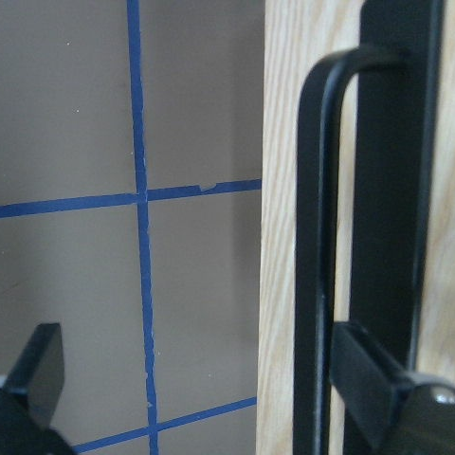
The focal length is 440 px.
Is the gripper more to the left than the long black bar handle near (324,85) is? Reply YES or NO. YES
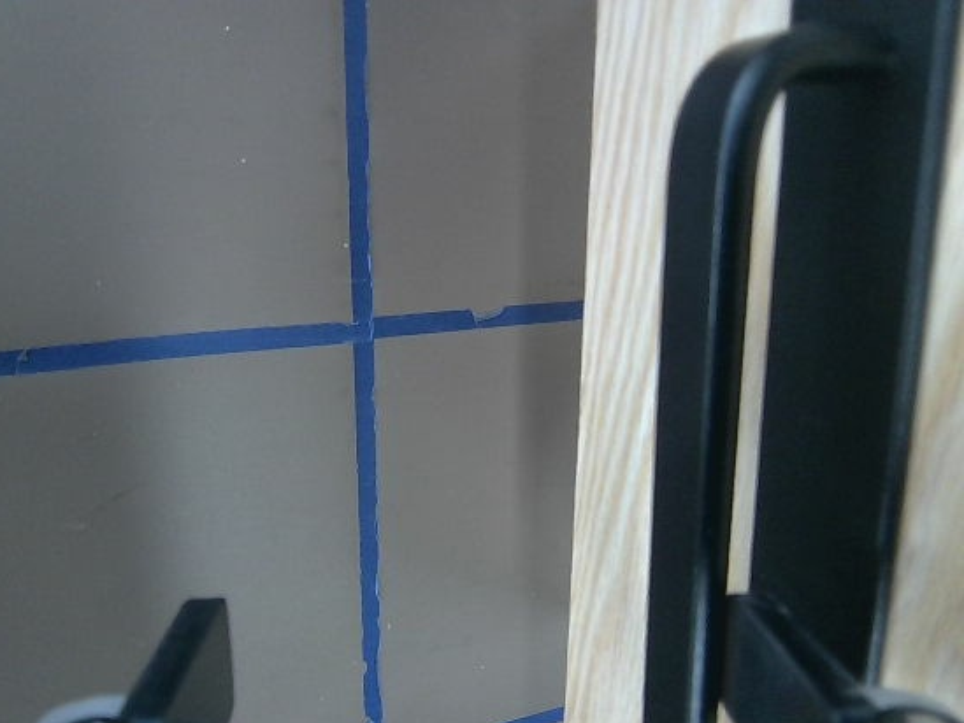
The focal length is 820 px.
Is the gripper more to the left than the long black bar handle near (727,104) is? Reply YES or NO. YES
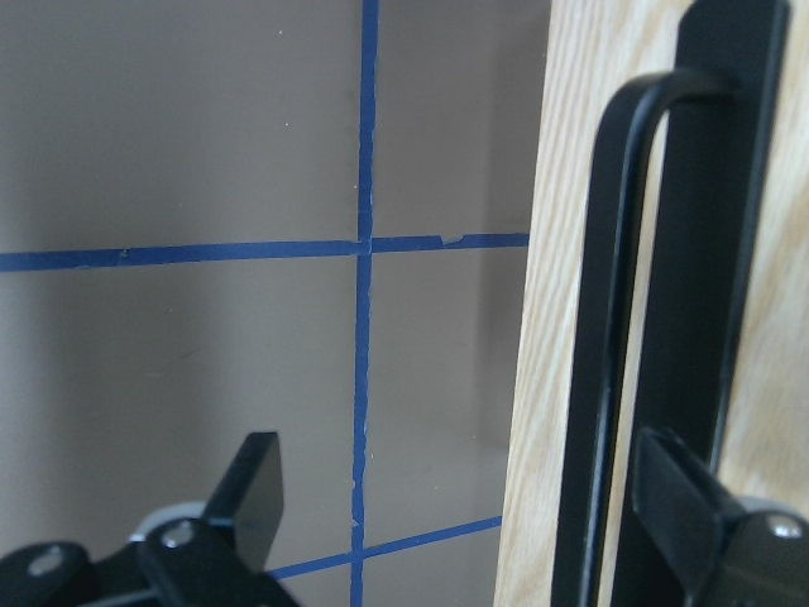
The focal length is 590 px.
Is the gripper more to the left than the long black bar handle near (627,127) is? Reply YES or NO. YES
